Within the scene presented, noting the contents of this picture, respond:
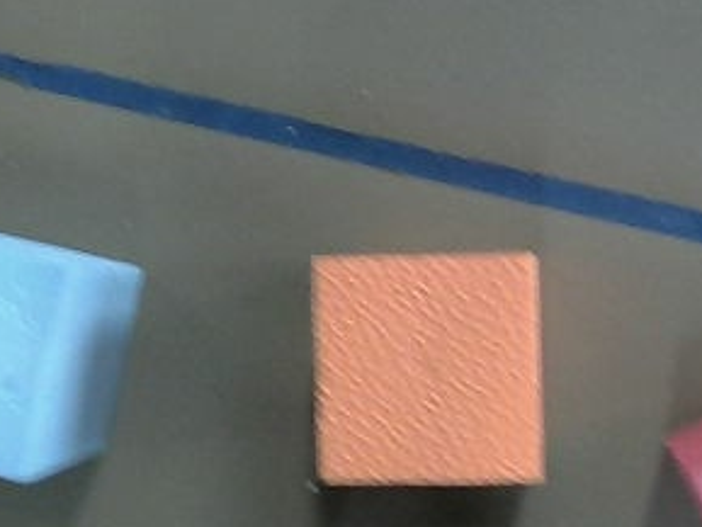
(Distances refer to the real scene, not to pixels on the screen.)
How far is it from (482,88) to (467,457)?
0.398ft

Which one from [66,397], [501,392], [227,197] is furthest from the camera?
[227,197]

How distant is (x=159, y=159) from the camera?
0.370 metres

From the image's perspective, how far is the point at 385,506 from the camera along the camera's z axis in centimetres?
36.0

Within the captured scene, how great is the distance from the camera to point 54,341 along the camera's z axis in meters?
0.320

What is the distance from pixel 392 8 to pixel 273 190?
0.069 metres

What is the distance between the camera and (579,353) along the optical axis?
0.349 m

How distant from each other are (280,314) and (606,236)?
10.7 centimetres

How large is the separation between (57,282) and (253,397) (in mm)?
79

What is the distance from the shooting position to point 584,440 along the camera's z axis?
13.74 inches

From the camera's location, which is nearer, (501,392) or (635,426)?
(501,392)

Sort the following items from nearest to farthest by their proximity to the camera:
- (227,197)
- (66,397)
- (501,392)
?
1. (501,392)
2. (66,397)
3. (227,197)

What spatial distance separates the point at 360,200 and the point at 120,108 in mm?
84

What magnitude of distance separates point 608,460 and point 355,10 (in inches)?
6.42

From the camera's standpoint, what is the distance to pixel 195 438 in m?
0.370

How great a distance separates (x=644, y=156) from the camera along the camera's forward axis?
34.5 cm

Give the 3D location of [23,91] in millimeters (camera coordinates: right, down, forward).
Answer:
(-107, -56, 377)

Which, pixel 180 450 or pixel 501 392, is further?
pixel 180 450

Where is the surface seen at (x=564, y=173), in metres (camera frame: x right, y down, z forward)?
(0.067, -0.028, 0.349)

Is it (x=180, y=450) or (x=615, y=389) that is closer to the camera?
(x=615, y=389)

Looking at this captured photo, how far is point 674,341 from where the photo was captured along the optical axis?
1.128 ft

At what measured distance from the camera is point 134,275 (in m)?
0.369

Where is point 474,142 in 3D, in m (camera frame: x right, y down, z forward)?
(0.039, -0.038, 0.353)
